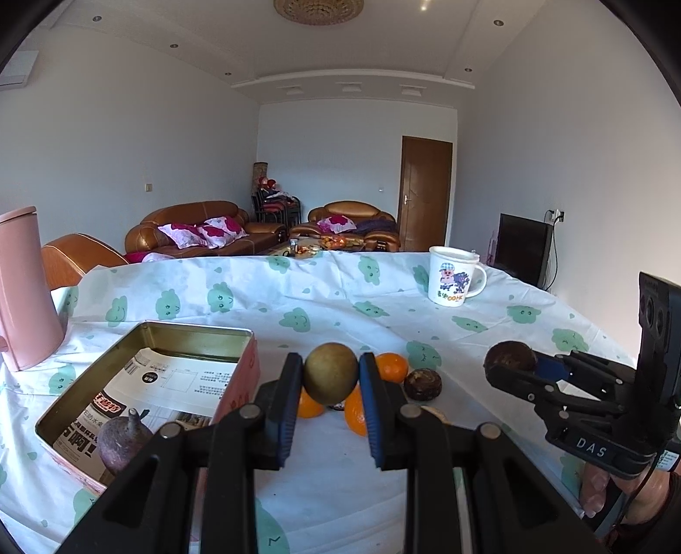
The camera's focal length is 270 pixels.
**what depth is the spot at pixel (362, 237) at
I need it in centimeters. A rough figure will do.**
About 346cm from the camera.

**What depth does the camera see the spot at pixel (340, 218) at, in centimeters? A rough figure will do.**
Somewhere near 374cm.

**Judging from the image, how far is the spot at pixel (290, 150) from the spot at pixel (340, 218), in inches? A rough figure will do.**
I'd say 70in.

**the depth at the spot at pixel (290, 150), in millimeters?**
4303mm from the camera.

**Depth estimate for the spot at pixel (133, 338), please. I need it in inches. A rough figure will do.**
I'd say 9in.

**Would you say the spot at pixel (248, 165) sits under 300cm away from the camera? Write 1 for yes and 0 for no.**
0

